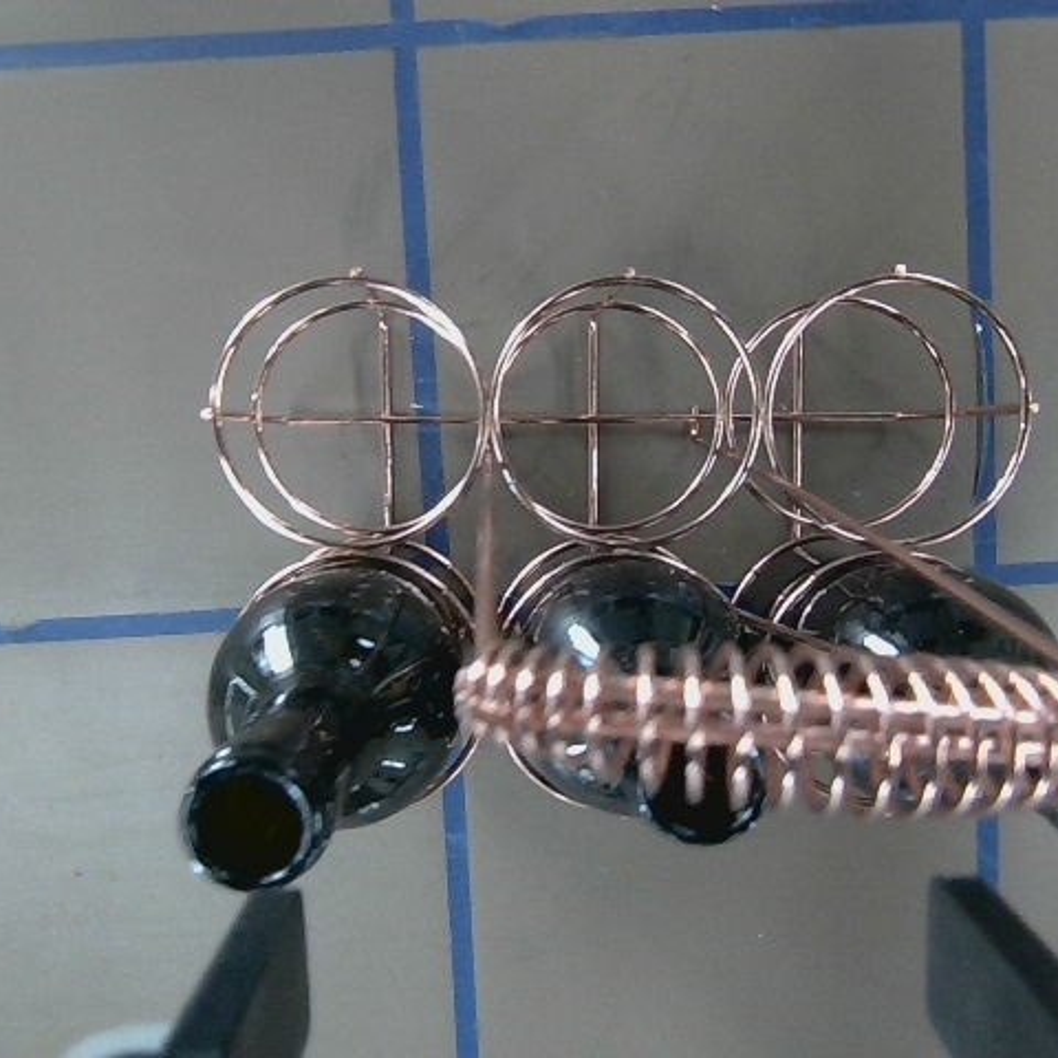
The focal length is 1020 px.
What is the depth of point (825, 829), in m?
0.45
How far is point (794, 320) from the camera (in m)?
0.43
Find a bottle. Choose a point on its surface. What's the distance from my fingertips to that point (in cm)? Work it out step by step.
Where the fingertips would meet: at (610, 905), depth ≈ 16.0 cm
Bottle: at (331, 706), depth ≈ 22.9 cm
Forward = object depth − fingertip depth = 22.9 − 16.0 = 6.9 cm
Right of the fingertips ≈ -5.8 cm
Down from the fingertips ≈ -1.9 cm
Distance = √(forward² + right² + down²) = √(6.9² + (-5.8)² + (-1.9)²) = 9.2 cm
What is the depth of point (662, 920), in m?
0.46
